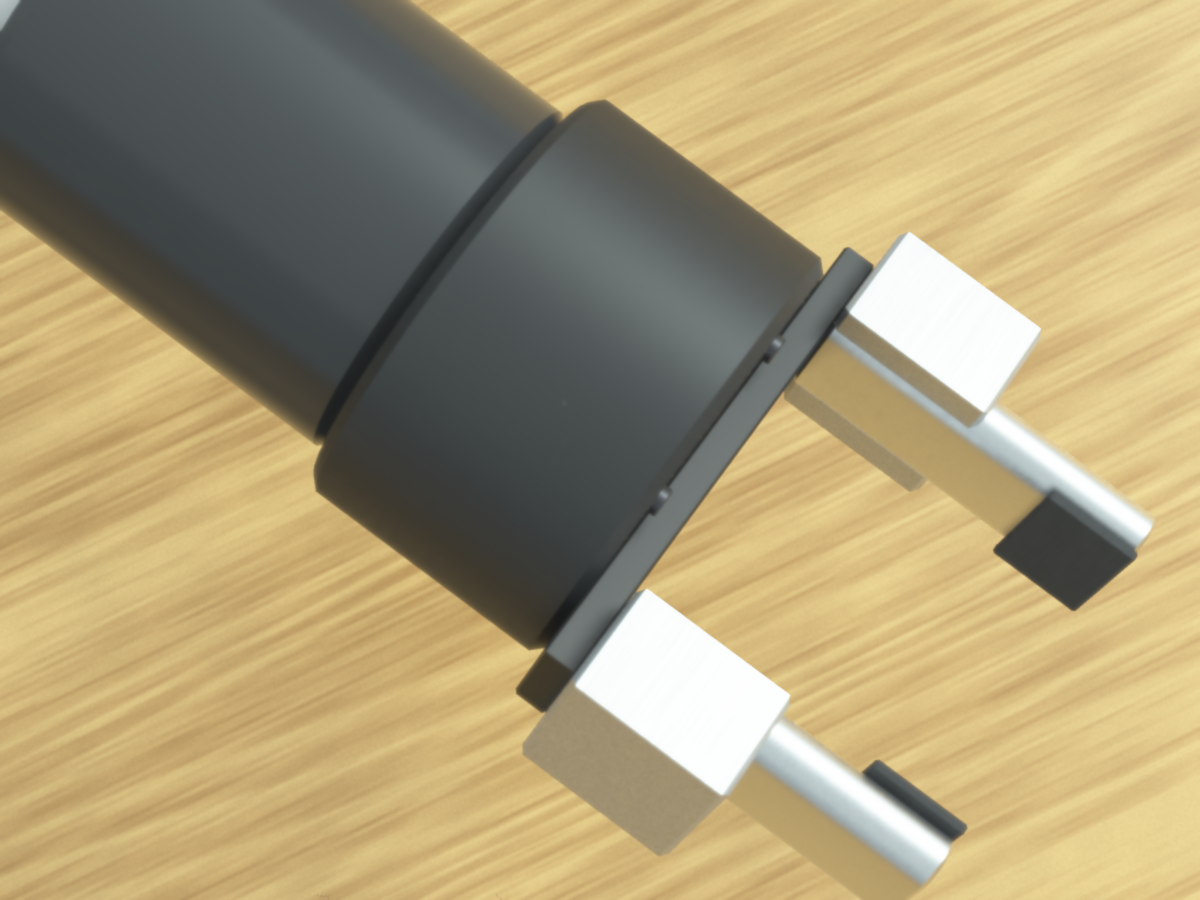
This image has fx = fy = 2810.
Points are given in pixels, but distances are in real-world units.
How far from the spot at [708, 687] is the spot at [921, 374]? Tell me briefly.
About 6.9 cm.
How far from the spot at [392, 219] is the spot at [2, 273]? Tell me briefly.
About 29.0 cm.
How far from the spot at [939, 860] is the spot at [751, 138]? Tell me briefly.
About 30.2 cm.
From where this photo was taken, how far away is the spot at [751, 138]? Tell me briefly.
69.0 cm from the camera.
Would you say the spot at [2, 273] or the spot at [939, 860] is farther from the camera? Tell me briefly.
The spot at [2, 273], by depth.
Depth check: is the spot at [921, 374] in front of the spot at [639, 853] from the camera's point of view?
yes
